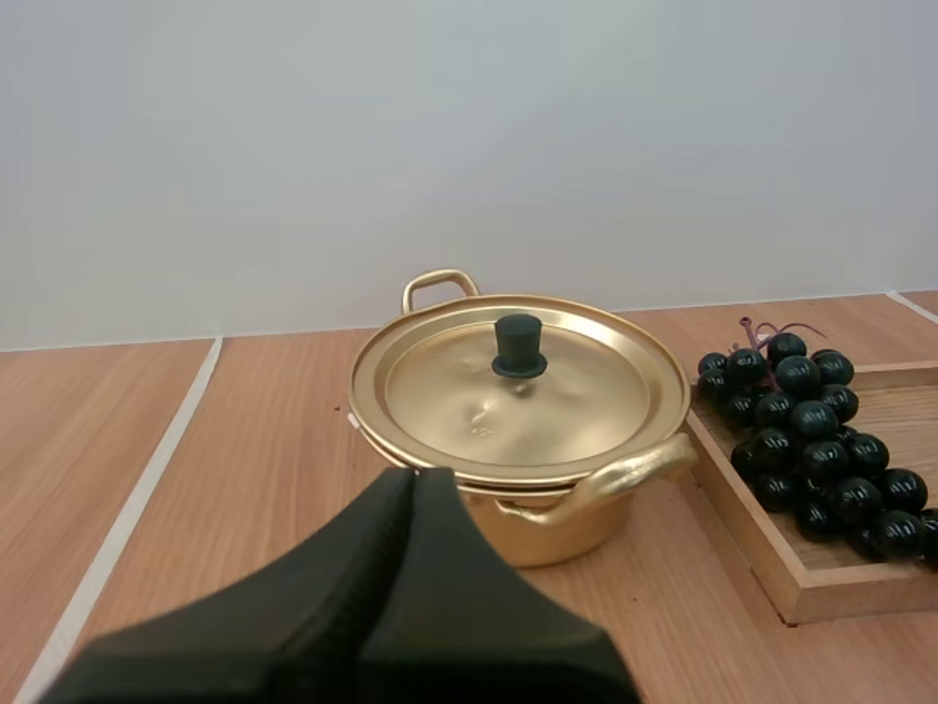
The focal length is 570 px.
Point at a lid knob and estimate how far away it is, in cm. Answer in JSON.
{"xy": [519, 360], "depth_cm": 28.4}
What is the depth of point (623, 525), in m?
0.303
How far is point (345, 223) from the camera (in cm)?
45.5
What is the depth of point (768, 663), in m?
0.236
